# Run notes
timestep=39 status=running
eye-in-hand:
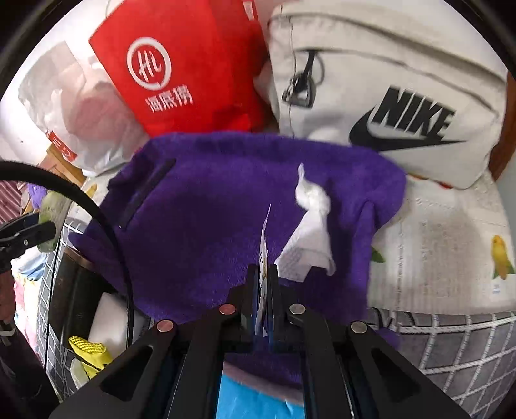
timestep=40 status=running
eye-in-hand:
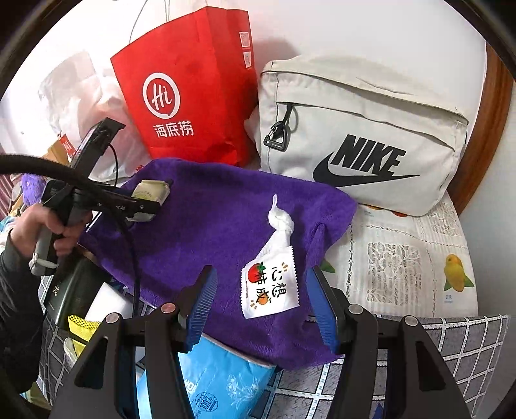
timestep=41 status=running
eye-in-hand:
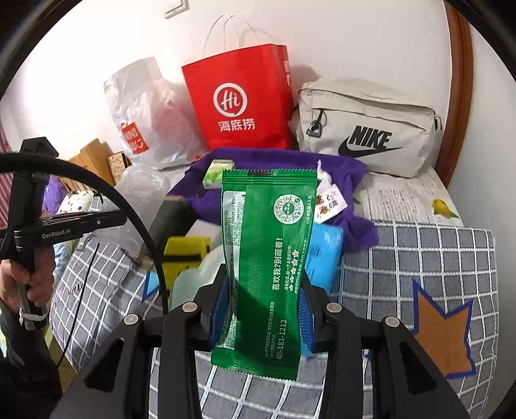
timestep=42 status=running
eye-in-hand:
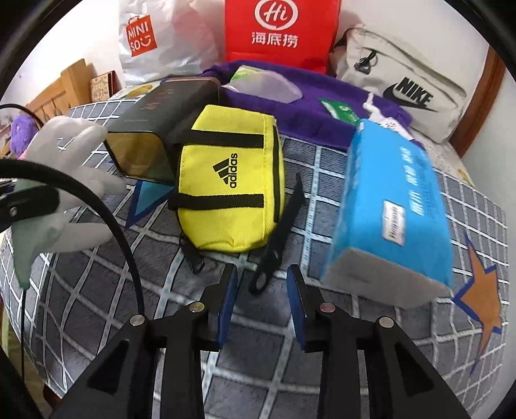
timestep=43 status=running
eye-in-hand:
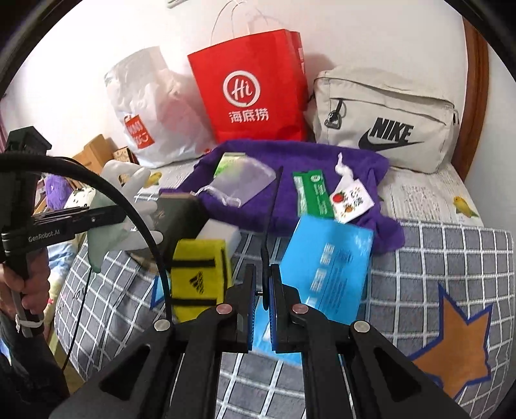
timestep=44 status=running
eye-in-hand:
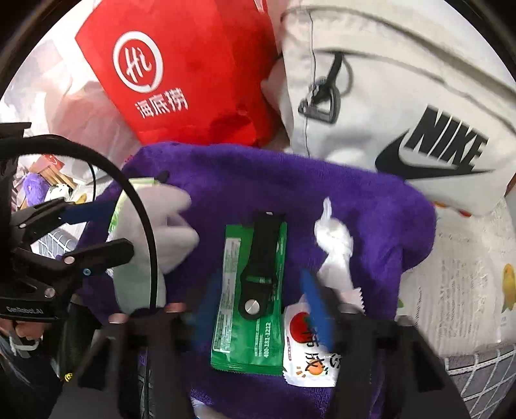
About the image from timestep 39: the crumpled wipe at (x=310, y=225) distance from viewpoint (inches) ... 6.2
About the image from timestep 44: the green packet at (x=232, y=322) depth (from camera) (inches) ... 5.3
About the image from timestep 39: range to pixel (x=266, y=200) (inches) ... 7.9
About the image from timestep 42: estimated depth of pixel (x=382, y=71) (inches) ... 9.8
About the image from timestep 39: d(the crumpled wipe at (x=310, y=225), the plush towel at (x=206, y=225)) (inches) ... 4.1
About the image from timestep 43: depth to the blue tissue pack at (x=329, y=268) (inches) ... 6.8
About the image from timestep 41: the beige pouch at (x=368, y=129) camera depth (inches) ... 13.0
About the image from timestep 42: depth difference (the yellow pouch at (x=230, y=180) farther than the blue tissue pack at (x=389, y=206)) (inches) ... 1.5
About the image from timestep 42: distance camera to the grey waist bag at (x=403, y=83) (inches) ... 9.6
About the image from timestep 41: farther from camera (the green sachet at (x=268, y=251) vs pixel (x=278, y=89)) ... pixel (x=278, y=89)
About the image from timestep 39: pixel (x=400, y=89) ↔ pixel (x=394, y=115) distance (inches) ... 1.1
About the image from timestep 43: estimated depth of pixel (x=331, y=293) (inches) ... 6.2
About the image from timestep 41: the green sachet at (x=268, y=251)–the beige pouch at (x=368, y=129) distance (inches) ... 14.5
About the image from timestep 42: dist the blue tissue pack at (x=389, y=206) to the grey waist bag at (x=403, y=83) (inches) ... 14.1
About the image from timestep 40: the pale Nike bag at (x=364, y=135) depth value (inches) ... 7.8
